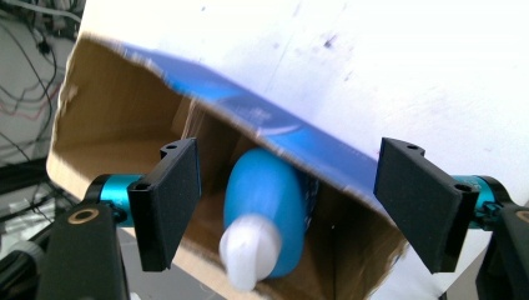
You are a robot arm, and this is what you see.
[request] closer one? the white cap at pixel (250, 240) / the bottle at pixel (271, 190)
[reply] The white cap.
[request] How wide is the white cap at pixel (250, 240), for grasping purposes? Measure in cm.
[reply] About 3.5 cm.
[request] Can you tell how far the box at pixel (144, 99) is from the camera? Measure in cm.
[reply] About 28.3 cm.
